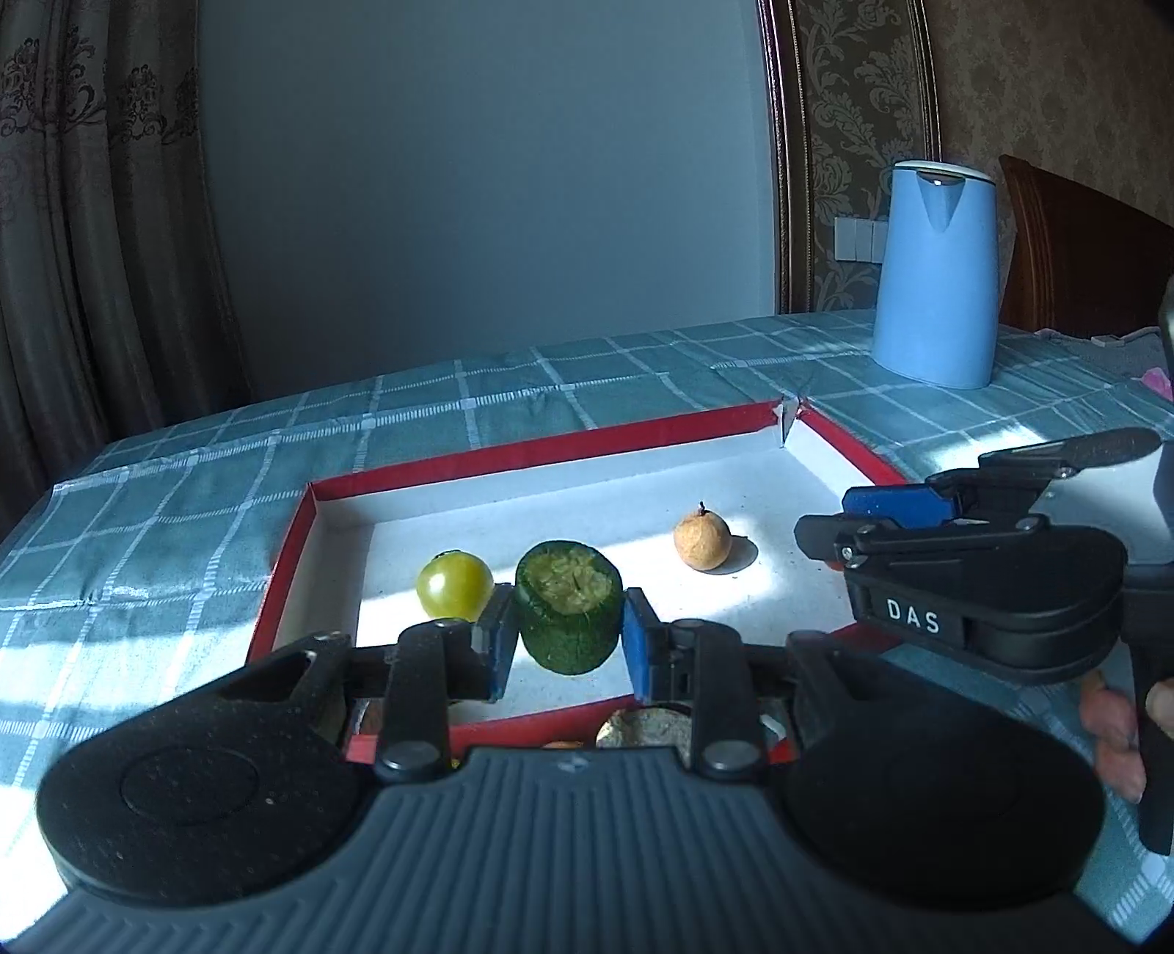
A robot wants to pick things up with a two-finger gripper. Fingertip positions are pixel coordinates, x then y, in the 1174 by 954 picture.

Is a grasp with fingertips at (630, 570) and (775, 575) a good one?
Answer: No

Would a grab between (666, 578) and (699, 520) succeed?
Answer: Yes

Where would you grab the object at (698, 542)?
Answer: [[651, 547], [751, 554]]

